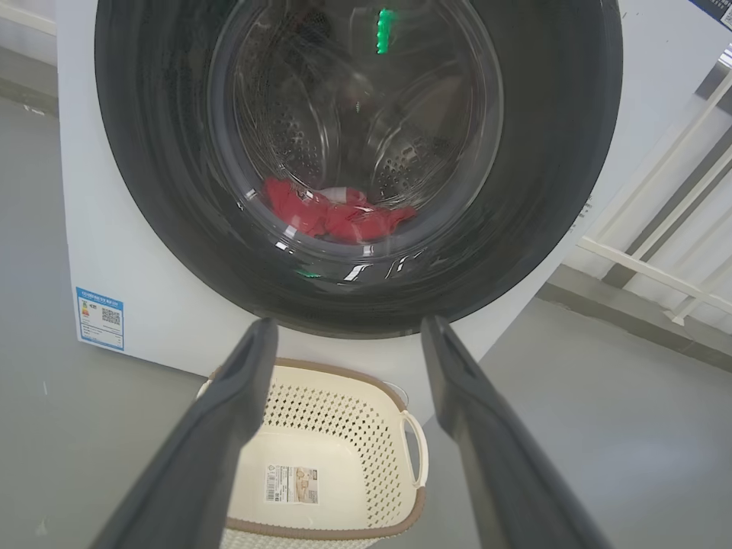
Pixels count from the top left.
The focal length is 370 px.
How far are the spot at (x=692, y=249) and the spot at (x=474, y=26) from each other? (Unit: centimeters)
175.9
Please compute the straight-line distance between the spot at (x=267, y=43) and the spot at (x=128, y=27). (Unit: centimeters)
13.2
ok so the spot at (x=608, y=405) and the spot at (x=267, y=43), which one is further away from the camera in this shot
spot at (x=608, y=405)
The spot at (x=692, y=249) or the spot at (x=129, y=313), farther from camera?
spot at (x=692, y=249)
